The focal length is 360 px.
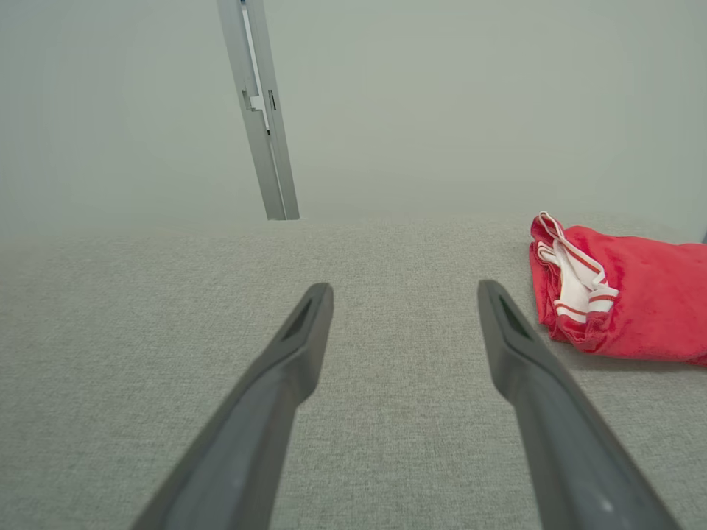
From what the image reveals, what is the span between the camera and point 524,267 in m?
0.335

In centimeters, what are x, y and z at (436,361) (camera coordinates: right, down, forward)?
(5.7, 6.7, 24.4)

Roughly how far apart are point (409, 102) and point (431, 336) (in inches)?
21.31

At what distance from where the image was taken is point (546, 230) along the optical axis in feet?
1.117

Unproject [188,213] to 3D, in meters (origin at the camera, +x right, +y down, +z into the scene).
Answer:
(-0.362, -0.112, 0.837)

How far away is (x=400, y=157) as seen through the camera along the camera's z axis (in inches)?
28.48

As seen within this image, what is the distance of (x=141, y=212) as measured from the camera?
849 millimetres

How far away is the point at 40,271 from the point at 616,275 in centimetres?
56.3

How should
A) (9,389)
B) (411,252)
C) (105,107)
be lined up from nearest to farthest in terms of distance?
(9,389) → (411,252) → (105,107)

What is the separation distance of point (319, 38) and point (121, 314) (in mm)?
552

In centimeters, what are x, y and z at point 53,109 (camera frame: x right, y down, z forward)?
(-58.7, -30.5, 74.5)

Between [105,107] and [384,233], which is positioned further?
[105,107]

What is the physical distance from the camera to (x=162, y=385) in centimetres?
25.2

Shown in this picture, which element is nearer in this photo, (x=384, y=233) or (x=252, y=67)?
(x=384, y=233)

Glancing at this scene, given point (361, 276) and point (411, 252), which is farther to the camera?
point (411, 252)

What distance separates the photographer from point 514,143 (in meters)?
0.684

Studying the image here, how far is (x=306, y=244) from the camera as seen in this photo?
0.410m

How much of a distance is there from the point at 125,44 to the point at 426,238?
2.183 feet

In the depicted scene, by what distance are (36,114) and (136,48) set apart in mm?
268

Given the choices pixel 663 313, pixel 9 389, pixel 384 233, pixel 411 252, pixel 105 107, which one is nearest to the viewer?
pixel 663 313

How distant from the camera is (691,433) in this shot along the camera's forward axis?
18.4 cm

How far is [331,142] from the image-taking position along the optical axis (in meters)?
0.725

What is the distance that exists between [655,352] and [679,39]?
2.242 ft
